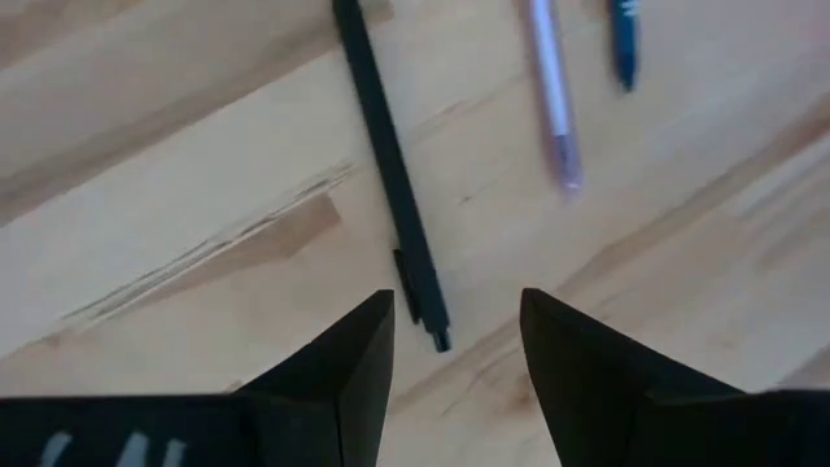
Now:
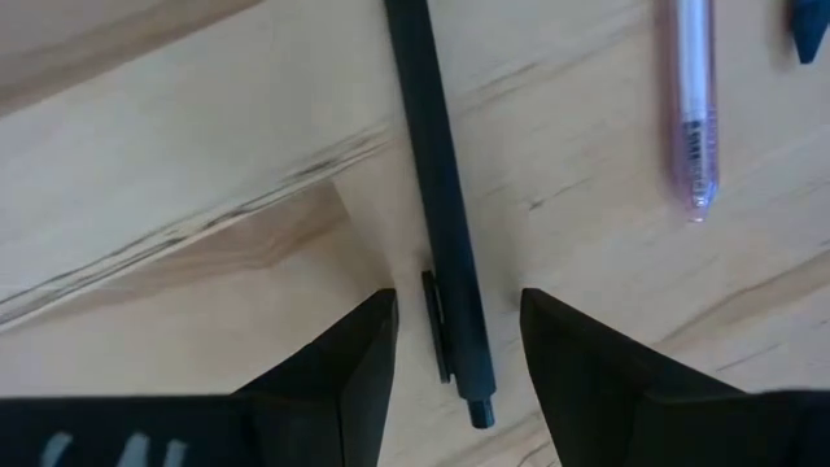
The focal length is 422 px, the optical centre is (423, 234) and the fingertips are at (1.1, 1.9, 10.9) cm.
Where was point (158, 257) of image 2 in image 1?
[212, 256]
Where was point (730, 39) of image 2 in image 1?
[580, 80]
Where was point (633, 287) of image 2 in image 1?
[539, 249]
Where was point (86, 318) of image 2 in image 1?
[167, 301]
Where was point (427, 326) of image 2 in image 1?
[400, 286]
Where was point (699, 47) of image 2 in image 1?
[557, 88]
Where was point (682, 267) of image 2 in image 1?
[569, 232]
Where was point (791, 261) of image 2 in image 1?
[640, 223]
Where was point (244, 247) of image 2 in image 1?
[271, 245]
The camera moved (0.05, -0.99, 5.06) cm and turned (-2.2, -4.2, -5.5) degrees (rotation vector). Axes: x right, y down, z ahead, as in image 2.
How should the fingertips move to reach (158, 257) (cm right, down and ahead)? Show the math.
Same point in image 1: (212, 256)
Lens distortion: small
Corrected for the turn = (212, 256) rotated by (2.2, 4.2, 5.5) degrees = (249, 221)
Parallax in x = 249 - 158 = 91 px
Pixels from centre = 249 - 423 = -174 px
Depth = (focal length * move right - pixels from centre * move ahead) / parallax = (422 * 0.05 - (-174) * 5.06) / 91 = (21.1 - (-880.44)) / 91 = 901.54 / 91 = 9.9 cm
Right of the camera = (x - centre x) * depth / focal length = (158 - 423) * 9.9 / 422 = -6.2 cm
Down from the camera = (y - centre y) * depth / focal length = (257 - 234) * 9.9 / 422 = 0.5 cm
Offset = (right, down, depth) - fingertips = (-6.2, 0.5, 9.9) - (1.1, 1.9, 10.9) = (-7.3, -1.4, -1.0) cm
Between the fingers? no
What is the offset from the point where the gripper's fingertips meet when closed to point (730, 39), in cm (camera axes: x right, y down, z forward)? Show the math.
Same point in image 1: (580, 80)
Lens distortion: small
Corrected for the turn = (580, 80) rotated by (2.2, 4.2, 5.5) degrees = (635, 74)
Parallax in x = 635 - 730 = -95 px
Pixels from centre = 635 - 423 = 212 px
Depth = (focal length * move right - pixels from centre * move ahead) / parallax = (422 * 0.05 - 212 * 5.06) / (-95) = (21.1 - 1072.72) / (-95) = -1051.62 / (-95) = 11.1 cm
Right of the camera = (x - centre x) * depth / focal length = (730 - 423) * 11.1 / 422 = 8.1 cm
Down from the camera = (y - centre y) * depth / focal length = (39 - 234) * 11.1 / 422 = -5.1 cm
Offset = (right, down, depth) - fingertips = (8.1, -5.1, 11.1) - (1.1, 1.9, 10.9) = (7.0, -7.0, 0.2) cm
Between the fingers? no
